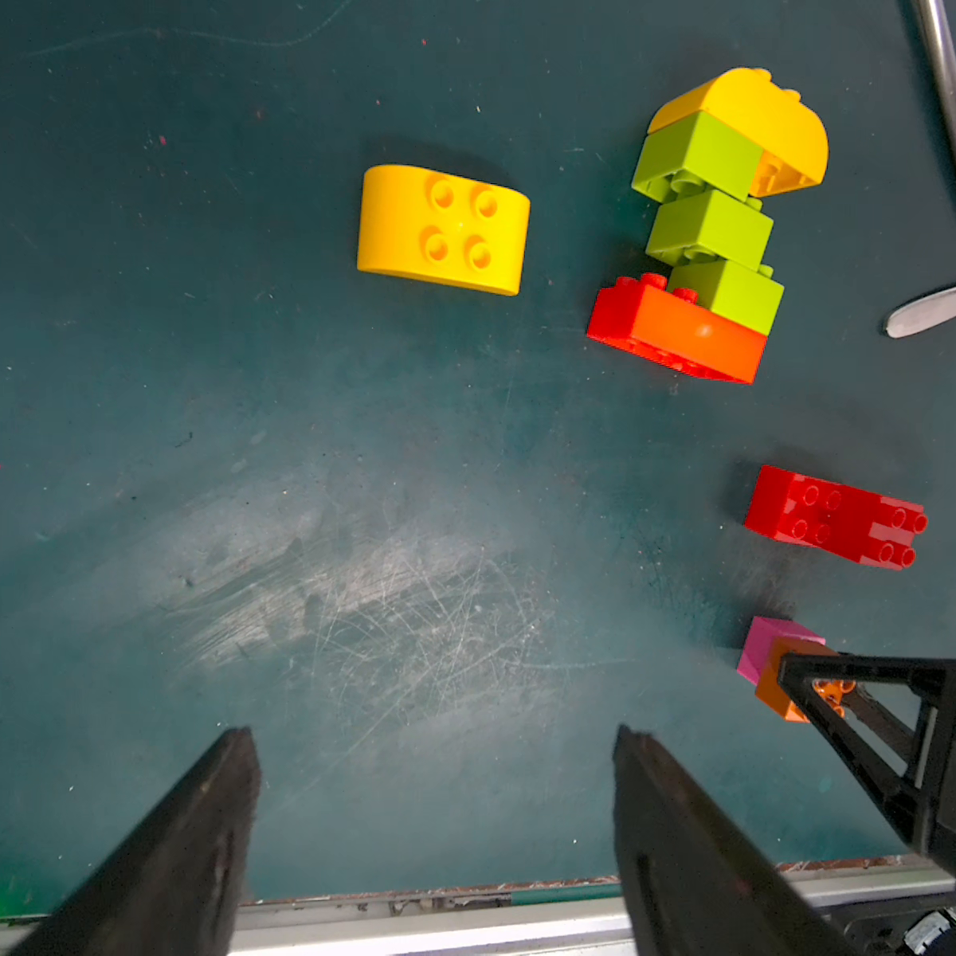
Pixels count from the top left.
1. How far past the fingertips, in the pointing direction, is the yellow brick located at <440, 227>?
13.6 centimetres along the approach axis.
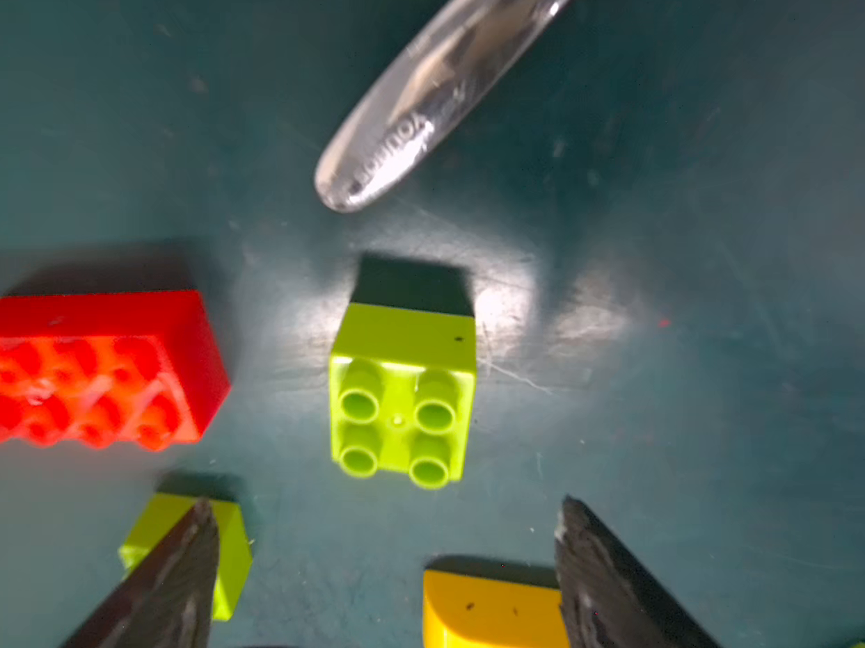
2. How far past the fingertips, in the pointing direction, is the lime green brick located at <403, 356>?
1.9 centimetres along the approach axis.
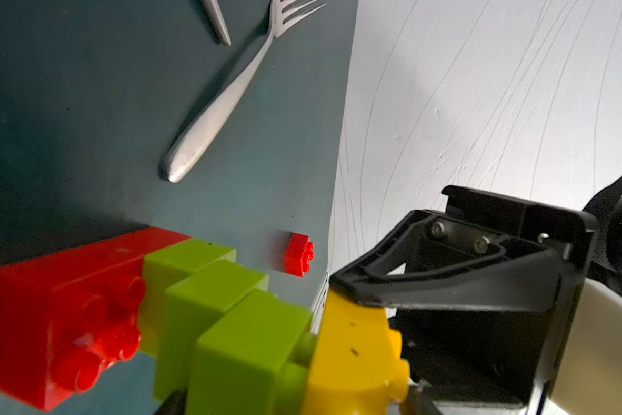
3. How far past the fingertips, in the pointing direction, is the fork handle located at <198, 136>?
9.8 centimetres along the approach axis.
